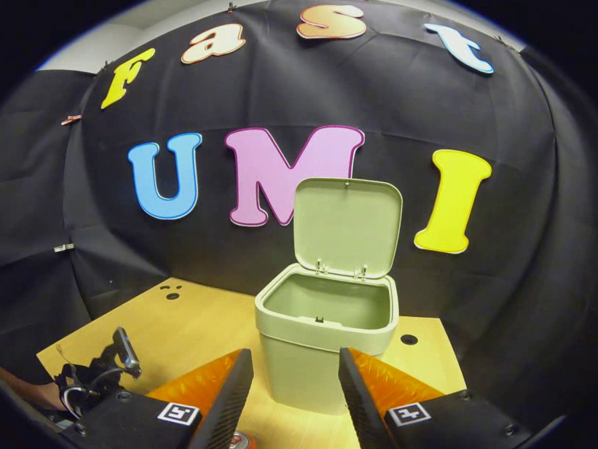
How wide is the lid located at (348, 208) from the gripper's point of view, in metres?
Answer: 0.196 metres
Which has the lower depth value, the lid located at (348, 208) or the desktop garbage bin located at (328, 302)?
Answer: The lid
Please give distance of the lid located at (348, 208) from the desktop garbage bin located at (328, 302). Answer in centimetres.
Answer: 22.8 centimetres
